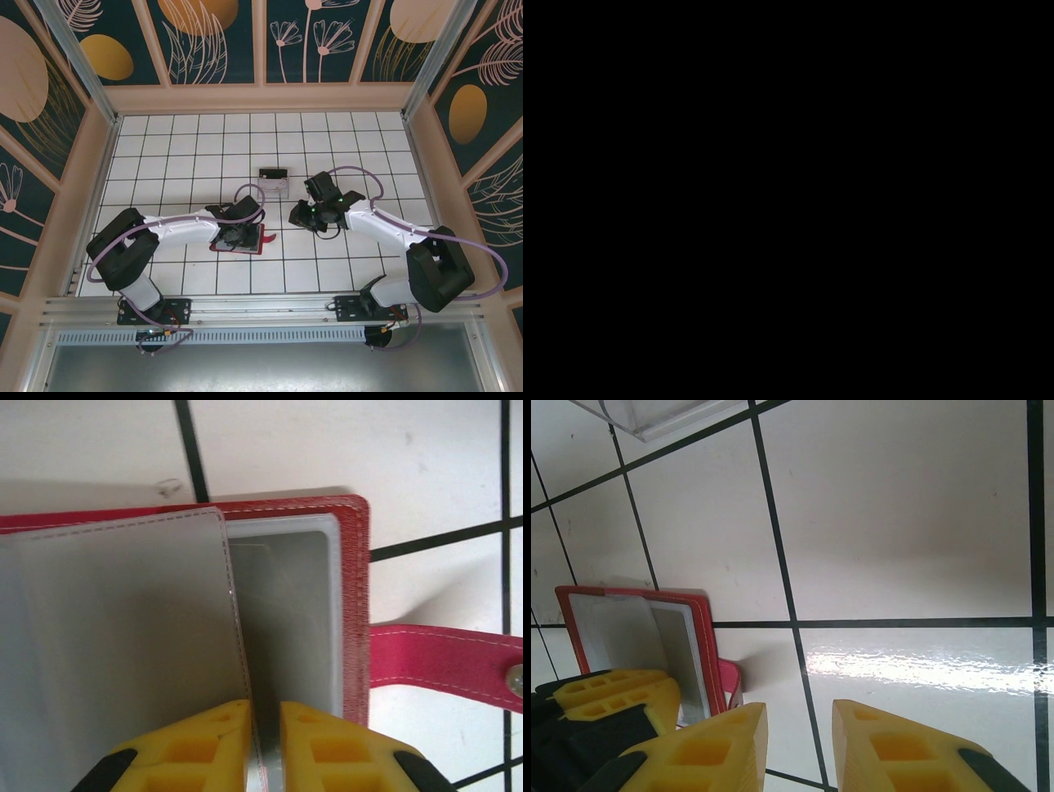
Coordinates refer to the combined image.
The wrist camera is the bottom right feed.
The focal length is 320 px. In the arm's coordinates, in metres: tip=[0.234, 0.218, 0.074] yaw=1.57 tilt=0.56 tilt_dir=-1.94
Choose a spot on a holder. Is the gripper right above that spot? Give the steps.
Holder: at (704, 645)
Where the gripper would land: (869, 642)
Offset right in the image ≈ -0.099 m
Offset up in the image ≈ -0.020 m
Image right, in the arm's axes = (cos(yaw), sin(yaw)) = (cos(1.57), sin(1.57)) = (0.001, 1.000)
Image up, in the arm's axes = (-sin(yaw), cos(yaw)) = (-1.000, 0.001)
Move = offset right × image right + offset up × image up = -0.099 × (0.001, 1.000) + (-0.020) × (-1.000, 0.001) = (0.020, -0.099) m
Target = tip + move = (0.234, 0.218) + (0.020, -0.099) = (0.254, 0.119) m
Distance to move = √(0.020² + (-0.099)²) = 0.101 m
Lined up (within 0.02 m)? 0.101 ≥ 0.02, so no
